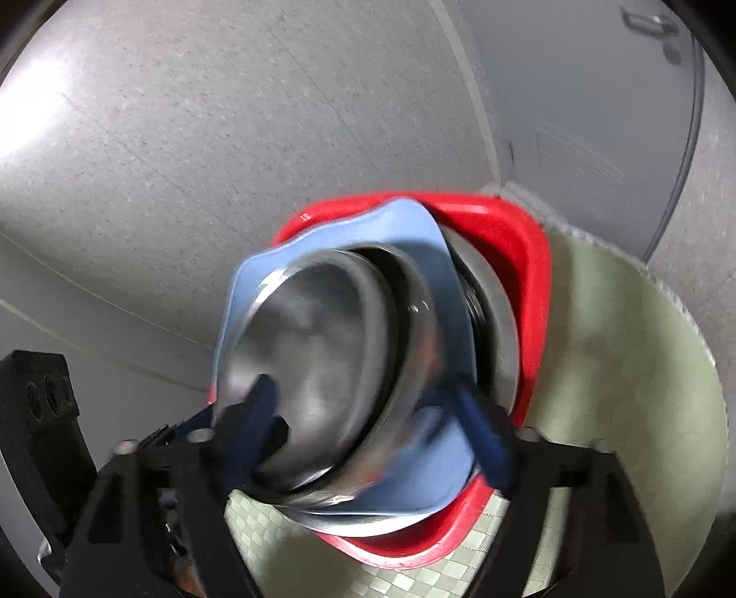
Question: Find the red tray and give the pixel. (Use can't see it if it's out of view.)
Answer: (525,257)

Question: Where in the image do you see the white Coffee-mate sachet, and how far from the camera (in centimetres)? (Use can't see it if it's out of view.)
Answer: can't see it

